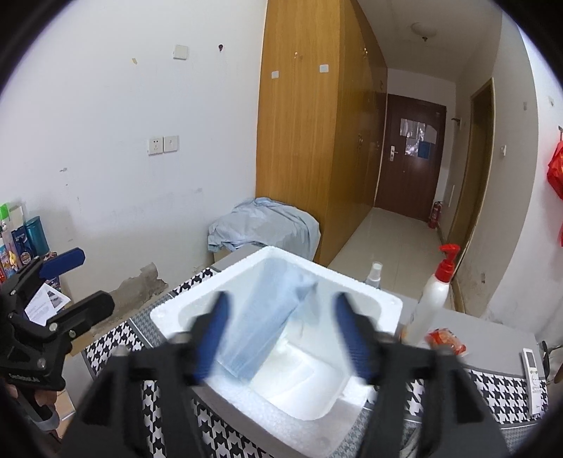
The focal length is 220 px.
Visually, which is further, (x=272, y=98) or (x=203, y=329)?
(x=272, y=98)

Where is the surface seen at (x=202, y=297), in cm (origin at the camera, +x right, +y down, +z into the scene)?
(-7.4, 5.4, 18.6)

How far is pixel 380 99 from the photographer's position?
223.0 cm

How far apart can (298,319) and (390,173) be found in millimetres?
3645

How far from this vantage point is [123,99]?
1.961ft

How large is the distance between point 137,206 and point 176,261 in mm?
425

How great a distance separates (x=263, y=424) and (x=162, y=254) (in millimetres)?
1187

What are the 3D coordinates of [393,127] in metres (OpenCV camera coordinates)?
(1.839, -1.841, 2.841)

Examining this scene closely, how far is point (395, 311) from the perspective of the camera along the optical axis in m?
0.18

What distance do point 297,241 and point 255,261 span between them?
1.04 metres

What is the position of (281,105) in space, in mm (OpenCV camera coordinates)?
(-3, -901, 1251)

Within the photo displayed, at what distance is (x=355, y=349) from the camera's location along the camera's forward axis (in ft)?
0.26

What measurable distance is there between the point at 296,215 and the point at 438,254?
6.534 ft

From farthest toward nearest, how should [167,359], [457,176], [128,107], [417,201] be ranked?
[417,201], [457,176], [128,107], [167,359]

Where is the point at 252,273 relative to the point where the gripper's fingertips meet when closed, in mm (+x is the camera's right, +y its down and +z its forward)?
(-34, 2, 109)

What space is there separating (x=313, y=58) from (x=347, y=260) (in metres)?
1.72

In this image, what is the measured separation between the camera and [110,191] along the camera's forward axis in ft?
2.36

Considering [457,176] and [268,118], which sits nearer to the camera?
[268,118]

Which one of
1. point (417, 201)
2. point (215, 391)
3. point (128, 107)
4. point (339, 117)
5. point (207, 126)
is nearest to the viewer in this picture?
point (215, 391)

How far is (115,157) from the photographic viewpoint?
27.10 inches

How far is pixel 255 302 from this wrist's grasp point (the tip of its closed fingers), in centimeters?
12.6

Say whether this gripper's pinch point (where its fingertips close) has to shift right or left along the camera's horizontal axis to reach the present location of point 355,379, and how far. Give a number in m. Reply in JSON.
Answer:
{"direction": "right", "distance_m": 0.048}

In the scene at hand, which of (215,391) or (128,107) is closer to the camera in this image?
(215,391)

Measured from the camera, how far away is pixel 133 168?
0.79m

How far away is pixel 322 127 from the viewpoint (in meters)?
1.18

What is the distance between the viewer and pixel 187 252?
123.2 centimetres

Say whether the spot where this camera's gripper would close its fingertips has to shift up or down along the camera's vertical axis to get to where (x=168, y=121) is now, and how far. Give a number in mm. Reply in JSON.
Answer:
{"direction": "up", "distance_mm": 623}
